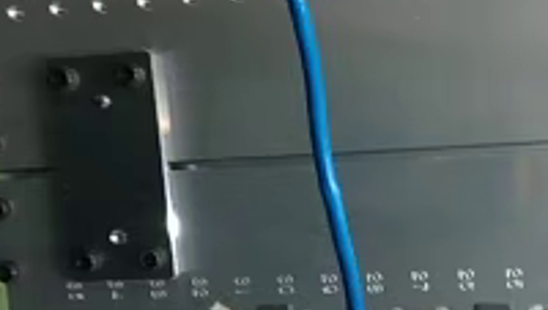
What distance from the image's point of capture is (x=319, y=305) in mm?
360

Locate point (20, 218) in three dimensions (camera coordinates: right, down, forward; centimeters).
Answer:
(-11.5, 3.0, 39.3)

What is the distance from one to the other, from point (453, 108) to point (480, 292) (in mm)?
78

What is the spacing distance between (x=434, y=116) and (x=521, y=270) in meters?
0.074

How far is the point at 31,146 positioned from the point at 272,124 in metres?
0.112

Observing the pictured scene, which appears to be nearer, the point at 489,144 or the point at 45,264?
the point at 489,144

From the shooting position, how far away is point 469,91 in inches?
13.18

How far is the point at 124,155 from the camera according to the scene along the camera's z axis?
373 millimetres

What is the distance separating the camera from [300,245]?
0.359 meters

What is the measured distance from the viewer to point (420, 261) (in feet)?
1.134

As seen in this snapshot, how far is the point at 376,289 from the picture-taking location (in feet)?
1.155

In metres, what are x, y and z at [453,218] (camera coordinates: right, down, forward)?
(0.075, 0.026, 0.340)

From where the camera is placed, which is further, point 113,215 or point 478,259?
point 113,215

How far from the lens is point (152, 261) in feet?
1.224

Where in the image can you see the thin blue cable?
(324, 155)

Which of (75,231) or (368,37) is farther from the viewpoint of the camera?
(75,231)

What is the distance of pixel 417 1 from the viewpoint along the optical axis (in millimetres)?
337

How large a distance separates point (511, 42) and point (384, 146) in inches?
2.59
